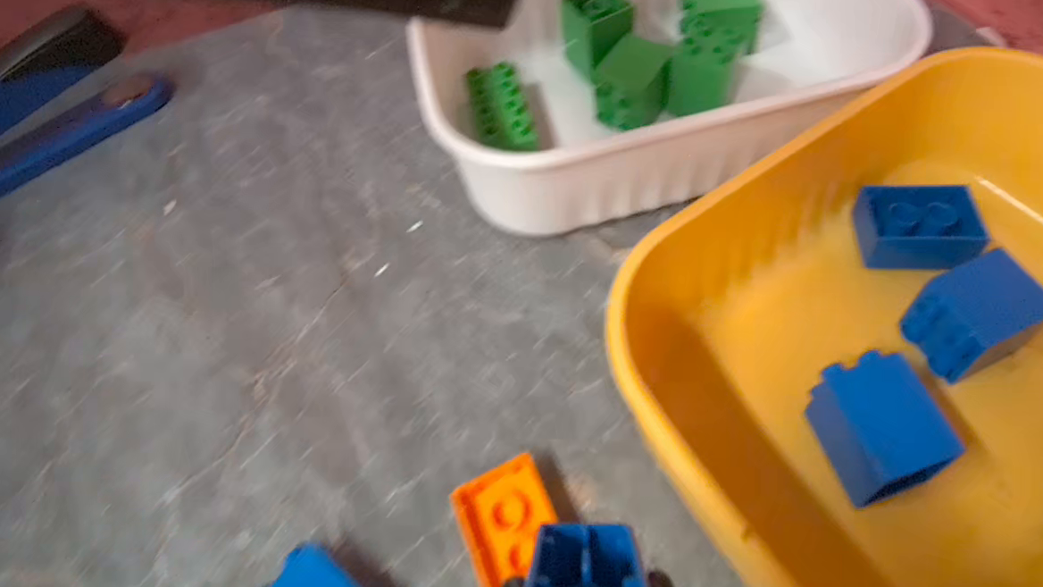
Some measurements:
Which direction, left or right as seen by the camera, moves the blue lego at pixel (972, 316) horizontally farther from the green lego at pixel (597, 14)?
right

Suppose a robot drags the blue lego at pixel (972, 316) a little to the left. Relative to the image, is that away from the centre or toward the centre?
toward the centre

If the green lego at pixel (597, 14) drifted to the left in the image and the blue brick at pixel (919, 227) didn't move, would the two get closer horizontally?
no

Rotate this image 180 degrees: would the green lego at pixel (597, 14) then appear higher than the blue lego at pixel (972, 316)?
no

